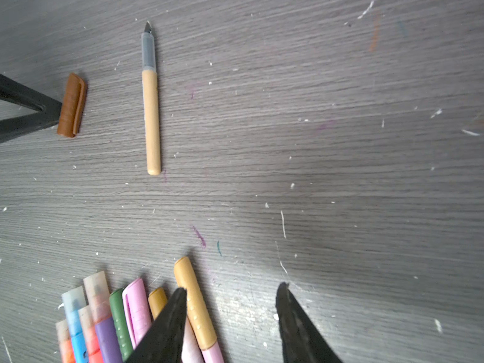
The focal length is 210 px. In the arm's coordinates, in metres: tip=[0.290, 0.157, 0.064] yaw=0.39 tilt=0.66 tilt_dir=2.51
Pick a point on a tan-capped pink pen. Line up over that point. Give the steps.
Tan-capped pink pen: pixel (195, 306)
Spot straight below the gripper: (260, 263)
Offset right in the image ≈ -0.006 m
Offset up in the image ≈ 0.005 m (as if seen from straight overhead; perspective puts the point's pixel below the landing spot)
Image right, in the arm's axes = (cos(yaw), sin(yaw)) = (cos(0.39), sin(0.39)) = (0.925, 0.380)
Image up, in the arm's axes = (-sin(yaw), cos(yaw)) = (-0.380, 0.925)
Move = offset right × image right + offset up × image up = -0.006 × (0.925, 0.380) + 0.005 × (-0.380, 0.925) = (-0.007, 0.002) m
Target = tip + move = (0.290, 0.157) + (-0.007, 0.002) = (0.283, 0.159) m
Length of the move = √((-0.007)² + 0.002²) = 0.007 m
Lined up before the move (within 0.02 m)? 0.007 < 0.02, so yes
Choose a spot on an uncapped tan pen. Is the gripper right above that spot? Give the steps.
Uncapped tan pen: pixel (152, 120)
Spot straight below the gripper: (260, 263)
Offset right in the image ≈ -0.084 m
Offset up in the image ≈ 0.101 m
Image right, in the arm's axes = (cos(yaw), sin(yaw)) = (cos(0.39), sin(0.39)) = (0.925, 0.380)
Image up, in the arm's axes = (-sin(yaw), cos(yaw)) = (-0.380, 0.925)
Move = offset right × image right + offset up × image up = -0.084 × (0.925, 0.380) + 0.101 × (-0.380, 0.925) = (-0.116, 0.062) m
Target = tip + move = (0.290, 0.157) + (-0.116, 0.062) = (0.174, 0.219) m
Length of the move = √((-0.116)² + 0.062²) = 0.132 m
Lined up (within 0.02 m)? 0.132 ≥ 0.02, so no
